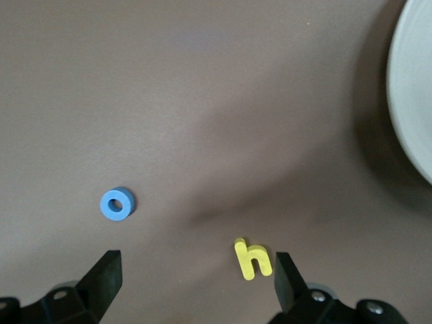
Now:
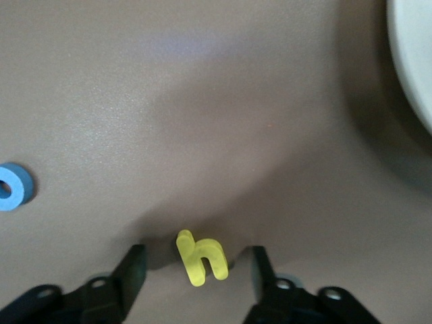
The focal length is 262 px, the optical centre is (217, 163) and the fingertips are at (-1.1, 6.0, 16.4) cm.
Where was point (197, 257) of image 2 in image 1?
[249, 258]
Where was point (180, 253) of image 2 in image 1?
[237, 254]
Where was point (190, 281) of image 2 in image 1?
[243, 276]
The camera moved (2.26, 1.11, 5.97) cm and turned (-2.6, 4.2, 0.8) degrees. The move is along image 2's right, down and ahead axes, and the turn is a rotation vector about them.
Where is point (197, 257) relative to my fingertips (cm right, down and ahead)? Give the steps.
In image 1: (249, 258)
Lens distortion: small
Without the rotation = (249, 258) rotated by (2.6, -4.2, -0.8) degrees = (231, 244)
Shift in x = 231 − 197 = 34 px
Pixels from centre = 231 − 217 = 14 px
Depth = (focal length × move right − pixels from centre × move ahead) ÷ shift = (262 × 2.26 − 14 × 5.97) ÷ 34 = (592.12 − 83.58) ÷ 34 = 508.54 ÷ 34 = 15.0 cm
Right of the camera = (x − centre x) × depth ÷ focal length = (197 − 217) × 15.0 ÷ 262 = -1.1 cm
Down from the camera = (y − centre y) × depth ÷ focal length = (257 − 163) × 15.0 ÷ 262 = 5.4 cm
From the fingertips = (right, down, depth) − fingertips = (-1.1, 5.4, 15.0) − (-1.1, 6.0, 16.4) = (0.0, -0.6, -1.4) cm
Would closing now pinch that exact spot? yes
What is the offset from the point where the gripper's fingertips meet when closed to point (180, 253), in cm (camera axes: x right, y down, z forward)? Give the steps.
In image 1: (237, 254)
Lens distortion: small
Without the rotation = (237, 254) rotated by (2.6, -4.2, -0.8) degrees = (219, 240)
Shift in x = 219 − 180 = 39 px
Pixels from centre = 219 − 217 = 2 px
Depth = (focal length × move right − pixels from centre × move ahead) ÷ shift = (262 × 2.26 − 2 × 5.97) ÷ 39 = (592.12 − 11.94) ÷ 39 = 580.18 ÷ 39 = 14.9 cm
Right of the camera = (x − centre x) × depth ÷ focal length = (180 − 217) × 14.9 ÷ 262 = -2.1 cm
Down from the camera = (y − centre y) × depth ÷ focal length = (253 − 163) × 14.9 ÷ 262 = 5.1 cm
From the fingertips = (right, down, depth) − fingertips = (-2.1, 5.1, 14.9) − (-1.1, 6.0, 16.4) = (-1.0, -0.9, -1.5) cm
Would closing now pinch that exact spot? yes
